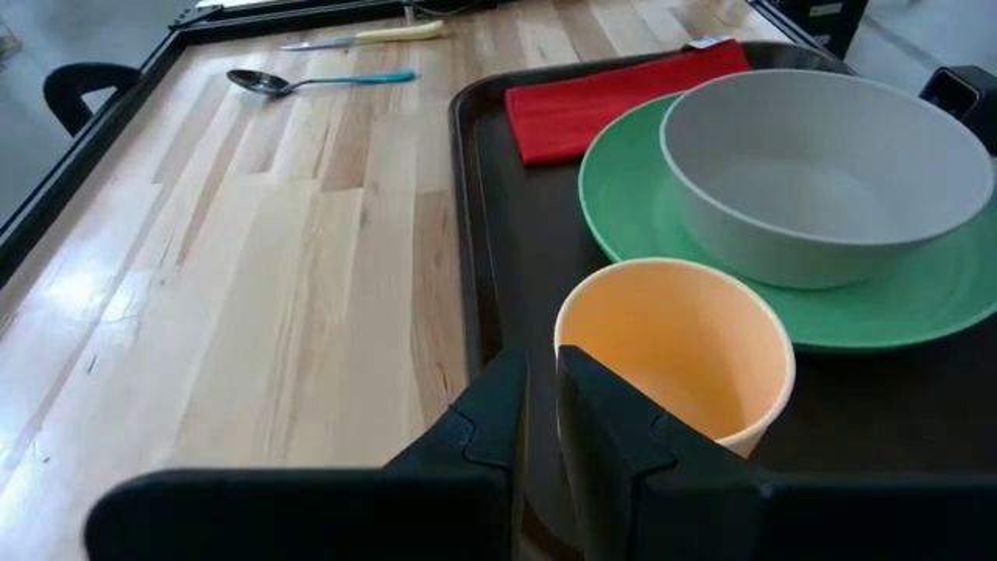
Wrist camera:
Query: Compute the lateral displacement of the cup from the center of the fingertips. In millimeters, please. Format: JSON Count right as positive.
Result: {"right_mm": 64}
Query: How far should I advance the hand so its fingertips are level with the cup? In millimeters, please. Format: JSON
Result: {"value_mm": 119}
